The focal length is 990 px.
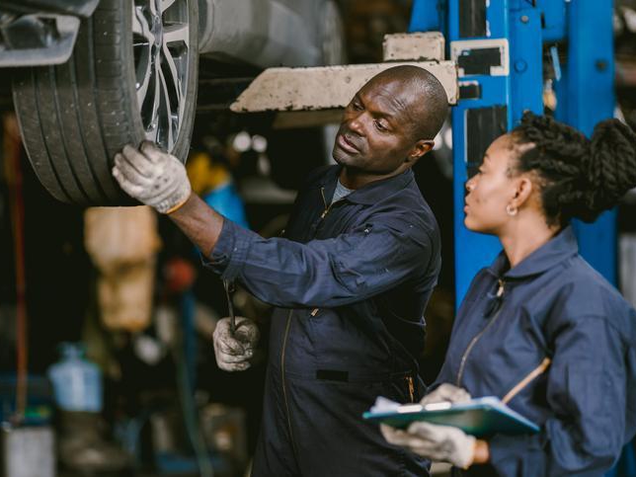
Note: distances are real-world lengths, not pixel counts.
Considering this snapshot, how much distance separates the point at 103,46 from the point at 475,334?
1.08 m

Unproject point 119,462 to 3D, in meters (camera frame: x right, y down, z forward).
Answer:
(-1.23, 1.38, 6.12)

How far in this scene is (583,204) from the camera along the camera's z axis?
6.87 feet

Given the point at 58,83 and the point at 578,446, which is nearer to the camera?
the point at 578,446

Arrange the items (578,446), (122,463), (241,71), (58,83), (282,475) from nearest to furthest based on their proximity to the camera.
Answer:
(578,446) < (58,83) < (282,475) < (241,71) < (122,463)

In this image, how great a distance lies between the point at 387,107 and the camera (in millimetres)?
2750

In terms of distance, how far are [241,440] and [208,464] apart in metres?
0.26

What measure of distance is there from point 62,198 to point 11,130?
135 inches

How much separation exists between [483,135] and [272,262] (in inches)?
44.5

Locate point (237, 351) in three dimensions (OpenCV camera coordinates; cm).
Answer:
(-24, 33, 292)

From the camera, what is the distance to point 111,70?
232 cm

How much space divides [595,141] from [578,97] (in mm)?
1712

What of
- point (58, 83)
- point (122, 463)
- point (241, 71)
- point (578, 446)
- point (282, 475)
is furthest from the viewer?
point (122, 463)

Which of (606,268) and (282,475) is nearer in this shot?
(282,475)

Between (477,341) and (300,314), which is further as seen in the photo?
(300,314)

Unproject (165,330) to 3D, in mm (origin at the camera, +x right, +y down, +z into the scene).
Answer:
(-1012, 609, 6595)

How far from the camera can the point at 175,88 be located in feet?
9.32

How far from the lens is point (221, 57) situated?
3250mm

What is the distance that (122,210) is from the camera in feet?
19.3

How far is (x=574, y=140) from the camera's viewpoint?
6.93 ft

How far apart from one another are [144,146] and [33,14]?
16.3 inches

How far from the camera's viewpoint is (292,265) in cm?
239

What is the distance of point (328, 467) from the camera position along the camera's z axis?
8.98 ft
